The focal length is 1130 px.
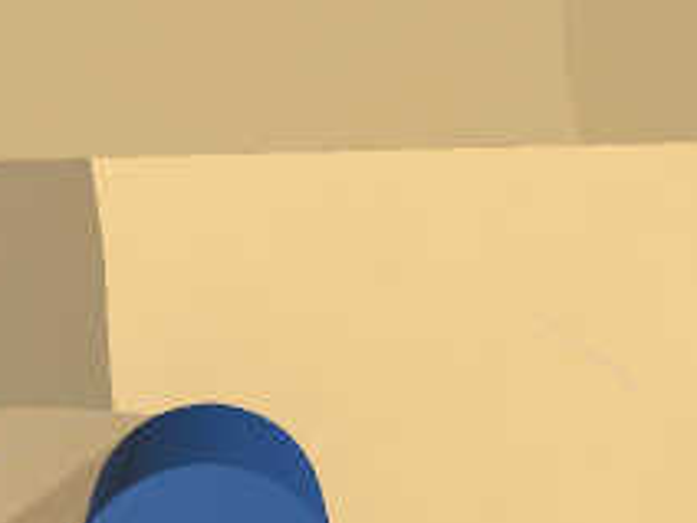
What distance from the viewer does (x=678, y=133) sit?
6.15 inches

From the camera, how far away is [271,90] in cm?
14.9

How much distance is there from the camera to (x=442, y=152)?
153 millimetres

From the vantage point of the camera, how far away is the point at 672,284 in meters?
0.16

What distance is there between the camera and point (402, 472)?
0.16 metres
